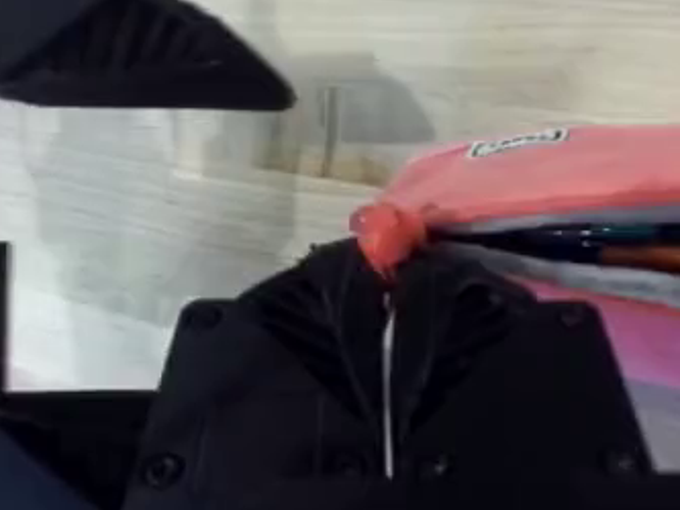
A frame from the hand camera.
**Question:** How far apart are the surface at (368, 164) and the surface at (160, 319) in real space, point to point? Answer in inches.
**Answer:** 5.6 in

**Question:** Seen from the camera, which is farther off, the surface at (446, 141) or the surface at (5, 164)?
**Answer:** the surface at (5, 164)

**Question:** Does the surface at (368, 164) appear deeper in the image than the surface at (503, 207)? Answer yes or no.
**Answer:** yes

